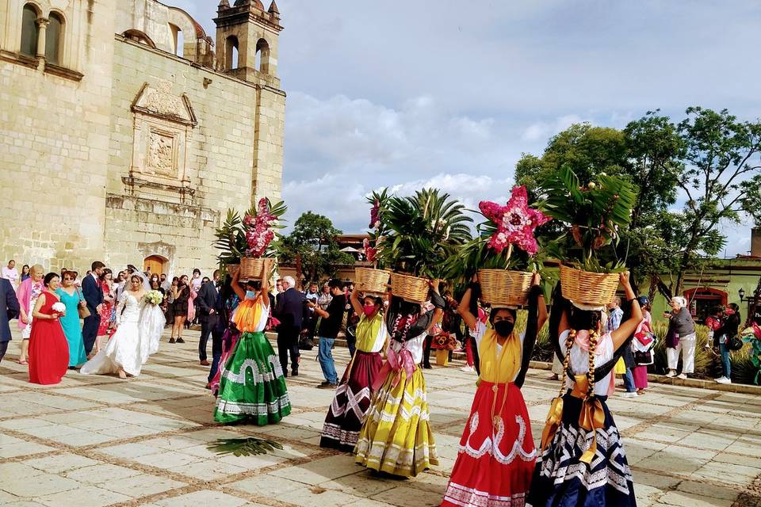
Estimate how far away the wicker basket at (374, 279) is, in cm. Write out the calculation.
Endpoints: (354, 280), (389, 280)
Real span ≈ 34.6 cm
Apparent span = 389 - 354 = 35 px
Focal length ≈ 690 px
Distance = focal length * real span / apparent span = 690 * 34.6 / 35 = 682.1 cm
